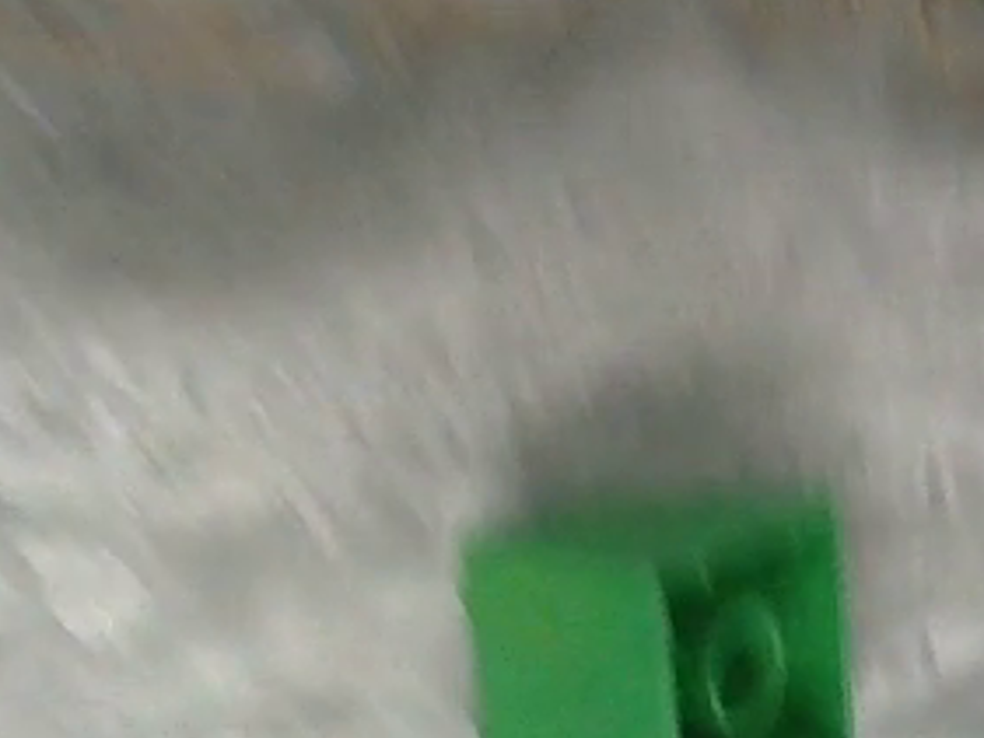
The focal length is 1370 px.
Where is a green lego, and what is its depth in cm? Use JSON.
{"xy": [660, 638], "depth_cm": 13.5}
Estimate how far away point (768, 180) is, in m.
0.155
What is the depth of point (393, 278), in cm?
15.8
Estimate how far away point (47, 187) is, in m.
0.157
